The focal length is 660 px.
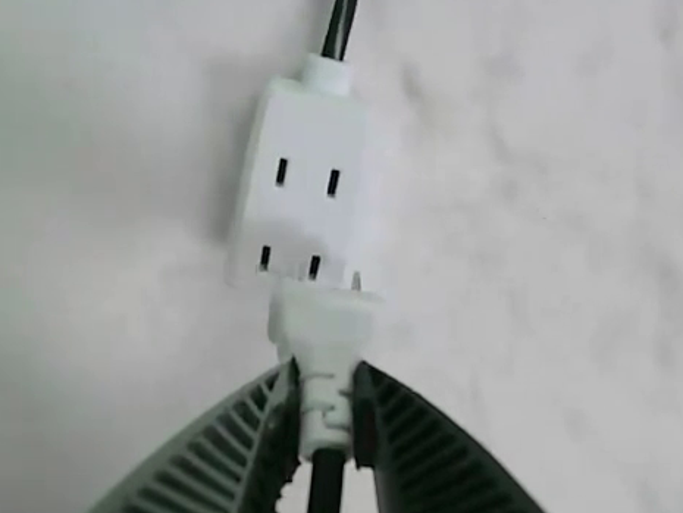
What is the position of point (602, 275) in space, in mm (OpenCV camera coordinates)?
(70, 5, 178)

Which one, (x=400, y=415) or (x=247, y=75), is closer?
(x=400, y=415)

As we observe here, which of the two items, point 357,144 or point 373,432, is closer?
point 373,432

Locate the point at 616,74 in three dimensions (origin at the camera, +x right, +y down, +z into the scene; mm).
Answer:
(65, -43, 157)

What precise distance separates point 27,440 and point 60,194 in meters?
0.08

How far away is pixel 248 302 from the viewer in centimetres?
18.4

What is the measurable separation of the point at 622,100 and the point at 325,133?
72mm

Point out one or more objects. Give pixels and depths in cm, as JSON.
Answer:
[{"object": "white outlet block", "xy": [300, 193], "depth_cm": 17.0}, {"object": "white two-prong plug", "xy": [319, 322], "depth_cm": 13.2}]

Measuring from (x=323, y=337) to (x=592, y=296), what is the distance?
8.8 cm

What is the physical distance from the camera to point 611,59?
0.15 m

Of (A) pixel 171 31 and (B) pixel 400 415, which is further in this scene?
(A) pixel 171 31

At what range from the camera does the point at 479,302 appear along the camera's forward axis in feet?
0.60

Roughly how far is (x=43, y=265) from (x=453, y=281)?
111 millimetres

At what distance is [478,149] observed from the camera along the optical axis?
16.5cm

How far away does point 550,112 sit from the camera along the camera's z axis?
6.32 inches

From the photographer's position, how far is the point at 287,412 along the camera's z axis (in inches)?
4.51

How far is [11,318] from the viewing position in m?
0.19

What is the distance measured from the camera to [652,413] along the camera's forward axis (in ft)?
0.64
